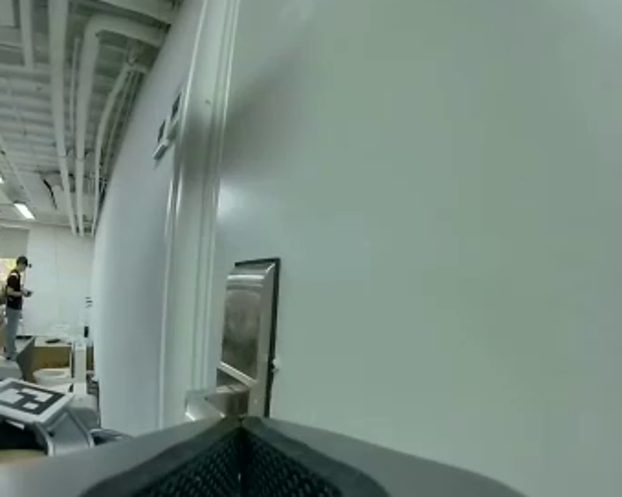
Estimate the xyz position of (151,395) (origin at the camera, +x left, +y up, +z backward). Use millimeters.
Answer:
(309, -293, -442)

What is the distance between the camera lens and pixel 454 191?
0.444 ft

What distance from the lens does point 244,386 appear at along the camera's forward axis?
208mm

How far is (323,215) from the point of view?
19.6 cm

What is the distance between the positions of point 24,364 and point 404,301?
3.190 m

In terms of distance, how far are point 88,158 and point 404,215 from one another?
281.3cm

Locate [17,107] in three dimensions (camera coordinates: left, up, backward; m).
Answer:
(2.249, 1.275, -1.358)

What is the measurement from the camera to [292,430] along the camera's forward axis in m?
0.085

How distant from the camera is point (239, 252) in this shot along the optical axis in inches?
10.58

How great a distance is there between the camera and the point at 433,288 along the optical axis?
135mm

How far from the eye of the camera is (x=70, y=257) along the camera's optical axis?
2.895 m

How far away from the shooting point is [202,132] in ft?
1.189

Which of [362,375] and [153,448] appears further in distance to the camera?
[362,375]

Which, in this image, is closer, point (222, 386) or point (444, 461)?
point (444, 461)

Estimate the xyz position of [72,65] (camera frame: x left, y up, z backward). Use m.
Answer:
(1.193, 1.056, -1.016)

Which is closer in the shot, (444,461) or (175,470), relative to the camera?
(175,470)

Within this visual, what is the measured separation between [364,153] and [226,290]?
172 millimetres

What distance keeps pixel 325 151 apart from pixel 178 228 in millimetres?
246

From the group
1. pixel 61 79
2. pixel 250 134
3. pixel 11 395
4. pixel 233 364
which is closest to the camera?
pixel 11 395

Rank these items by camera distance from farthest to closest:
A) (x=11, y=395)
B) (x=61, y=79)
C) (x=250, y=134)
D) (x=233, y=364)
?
(x=61, y=79)
(x=250, y=134)
(x=233, y=364)
(x=11, y=395)

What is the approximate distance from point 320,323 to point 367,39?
205 mm

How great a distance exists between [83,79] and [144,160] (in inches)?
37.23

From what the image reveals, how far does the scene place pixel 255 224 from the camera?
25.5 centimetres
